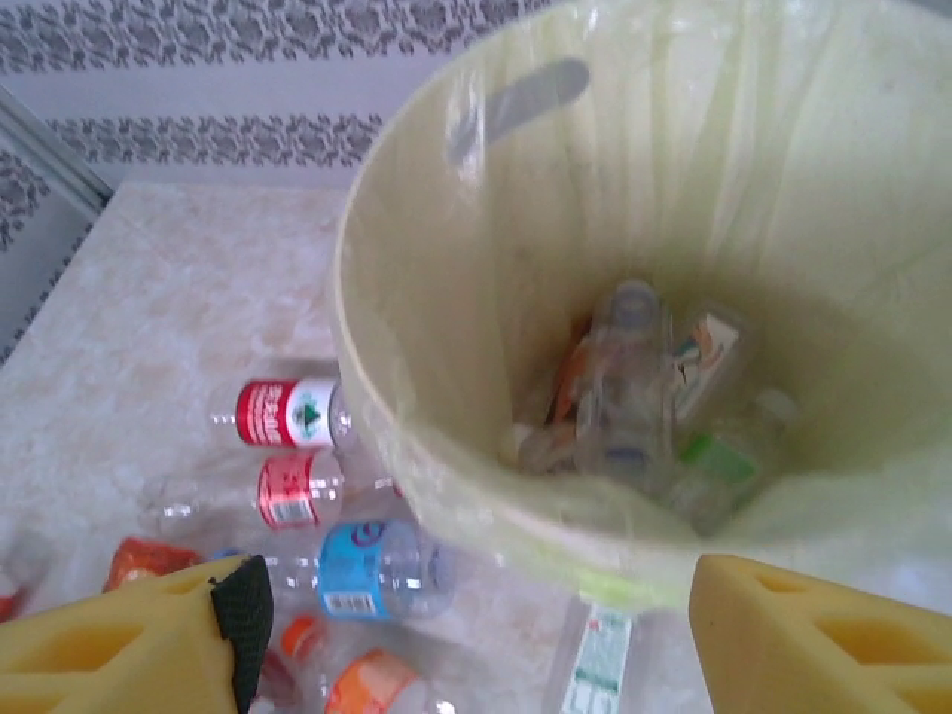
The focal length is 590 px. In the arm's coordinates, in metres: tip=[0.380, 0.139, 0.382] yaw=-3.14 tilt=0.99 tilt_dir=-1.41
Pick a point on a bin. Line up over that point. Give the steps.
Bin: at (745, 155)
Where the gripper would land: (594, 667)
Error right in the picture ≈ 0.118 m
Error up in the picture ≈ 0.246 m
Picture right, in the arm's axes = (cos(yaw), sin(yaw)) = (cos(-3.14), sin(-3.14)) = (-1.000, -0.002)
Picture up, in the arm's axes = (-sin(yaw), cos(yaw)) = (0.002, -1.000)
Move = error right × picture right + error up × picture up = 0.118 × (-1.000, -0.002) + 0.246 × (0.002, -1.000) = (-0.118, -0.246) m
Goal = tip + move = (0.380, 0.139) + (-0.118, -0.246) = (0.262, -0.107) m
Length of the move = √((-0.118)² + (-0.246)²) = 0.273 m
Already lined up (within 0.02 m)? 0.273 ≥ 0.02, so no
